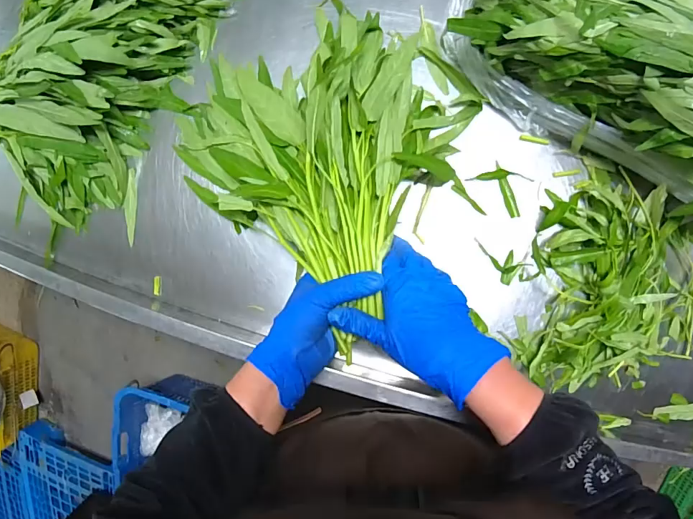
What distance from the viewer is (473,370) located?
1.047 ft

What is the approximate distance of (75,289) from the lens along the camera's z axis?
1.574 feet

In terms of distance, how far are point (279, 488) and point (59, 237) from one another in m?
0.47

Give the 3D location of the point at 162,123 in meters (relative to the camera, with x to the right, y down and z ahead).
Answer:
(-0.235, -0.174, 0.506)

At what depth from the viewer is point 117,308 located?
1.562 ft

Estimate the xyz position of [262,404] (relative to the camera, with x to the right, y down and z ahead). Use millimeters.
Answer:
(-74, 121, 356)

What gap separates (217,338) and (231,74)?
0.31 metres

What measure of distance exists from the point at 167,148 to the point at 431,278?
0.36 meters

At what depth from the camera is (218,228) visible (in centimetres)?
49.7

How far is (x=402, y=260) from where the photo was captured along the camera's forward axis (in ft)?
1.33

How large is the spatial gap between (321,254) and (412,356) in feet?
0.42

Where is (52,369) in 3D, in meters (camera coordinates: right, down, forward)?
(-1.133, 0.371, 1.361)

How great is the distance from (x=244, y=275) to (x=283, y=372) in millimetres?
169

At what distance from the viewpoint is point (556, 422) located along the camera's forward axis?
0.29m

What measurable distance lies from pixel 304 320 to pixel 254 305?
14.8 centimetres

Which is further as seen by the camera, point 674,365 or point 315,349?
point 674,365

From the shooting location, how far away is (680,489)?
1.09 metres

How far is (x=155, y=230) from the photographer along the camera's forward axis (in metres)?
0.51

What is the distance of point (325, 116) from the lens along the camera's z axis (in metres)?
0.43
